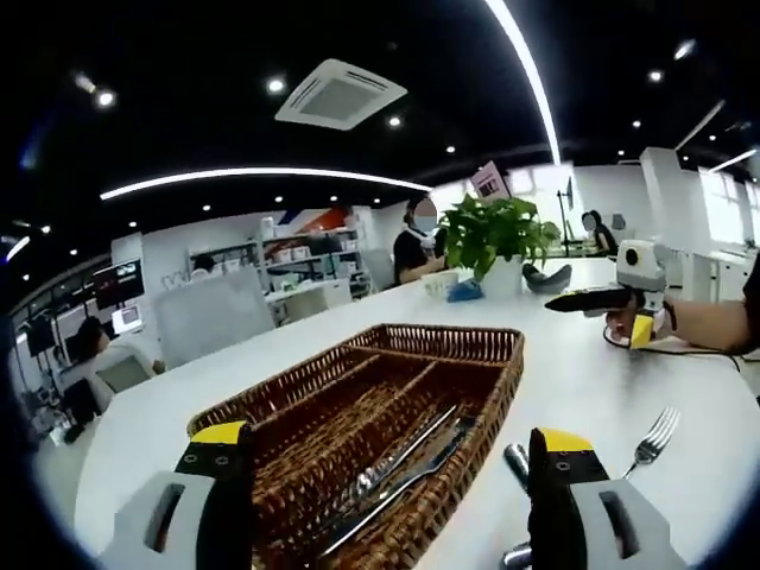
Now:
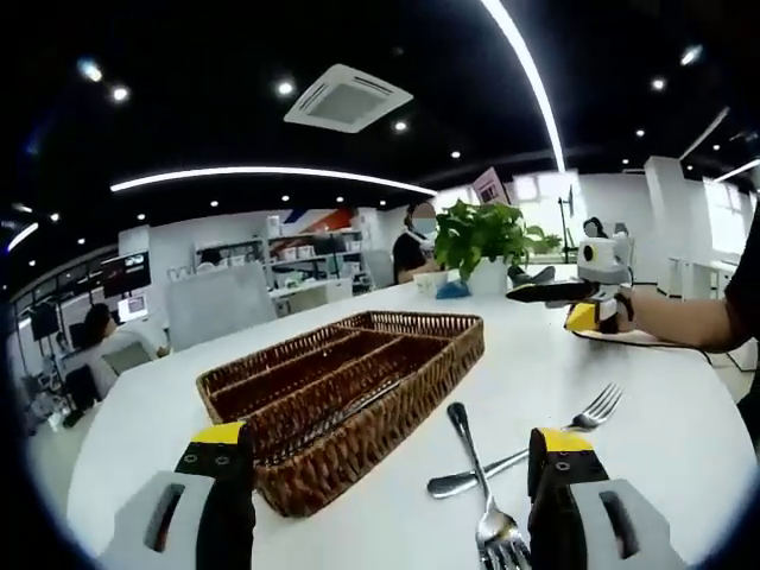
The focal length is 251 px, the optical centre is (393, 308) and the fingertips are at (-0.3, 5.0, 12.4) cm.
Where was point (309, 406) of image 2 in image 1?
[335, 470]
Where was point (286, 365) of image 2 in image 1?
[296, 405]
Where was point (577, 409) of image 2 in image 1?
[635, 433]
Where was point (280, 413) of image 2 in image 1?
[301, 486]
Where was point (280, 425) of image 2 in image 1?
[302, 499]
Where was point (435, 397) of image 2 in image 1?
[490, 442]
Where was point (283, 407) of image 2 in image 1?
[303, 479]
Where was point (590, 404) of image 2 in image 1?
[650, 428]
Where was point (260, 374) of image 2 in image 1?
[266, 421]
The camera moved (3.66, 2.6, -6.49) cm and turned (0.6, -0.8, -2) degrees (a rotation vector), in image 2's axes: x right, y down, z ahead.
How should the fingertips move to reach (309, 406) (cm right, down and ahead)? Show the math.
Match in image 1: (335, 470)
Lens distortion: too large to triangulate
Estimated depth ≈ 22.4 cm
Right of the camera ≈ -8.3 cm
Down from the camera ≈ 9.7 cm
From the fingertips = (right, down, depth) - fingertips = (-8.3, 9.7, 22.4) - (-0.3, 5.0, 12.4) = (-8.0, 4.7, 10.0) cm
If I closed now, would that point be between the fingertips? no
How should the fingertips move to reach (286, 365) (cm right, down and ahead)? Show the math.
Match in image 1: (296, 405)
Lens distortion: too large to triangulate
Estimated depth ≈ 29.2 cm
Right of the camera ≈ -13.6 cm
Down from the camera ≈ 7.2 cm
From the fingertips = (right, down, depth) - fingertips = (-13.6, 7.2, 29.2) - (-0.3, 5.0, 12.4) = (-13.3, 2.2, 16.8) cm
If I closed now, would that point be between the fingertips? no
